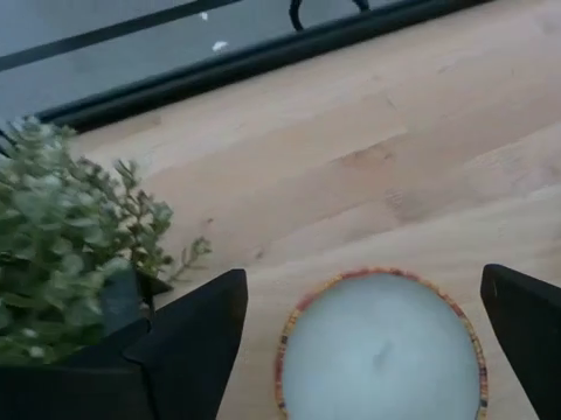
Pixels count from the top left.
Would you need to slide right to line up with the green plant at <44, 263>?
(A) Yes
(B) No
(B)
